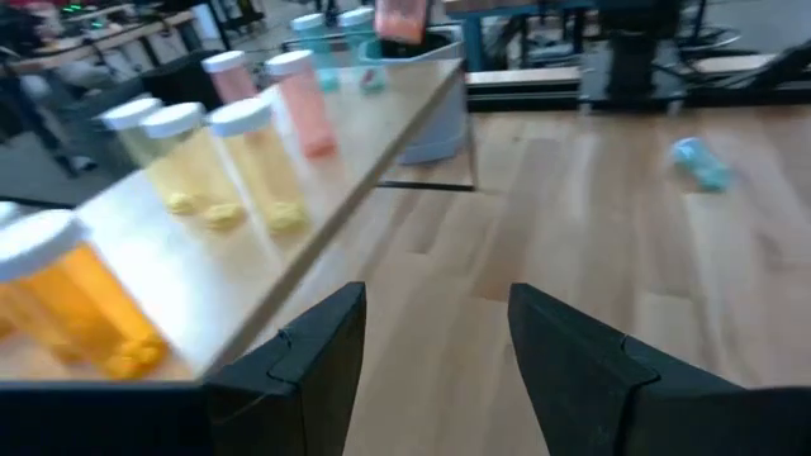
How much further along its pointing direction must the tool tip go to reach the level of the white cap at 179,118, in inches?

About 3.7 inches.

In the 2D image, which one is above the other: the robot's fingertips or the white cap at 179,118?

The white cap at 179,118 appears above the robot's fingertips in the 2D image.

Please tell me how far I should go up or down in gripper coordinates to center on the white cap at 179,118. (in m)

Shift 0.040 metres up.

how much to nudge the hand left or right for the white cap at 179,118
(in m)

Something like 0.115 metres left.

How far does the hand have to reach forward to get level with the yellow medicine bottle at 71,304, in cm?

1.2 centimetres ahead.

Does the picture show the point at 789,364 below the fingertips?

Yes.

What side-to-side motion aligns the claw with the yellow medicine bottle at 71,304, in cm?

About 11.3 centimetres left.

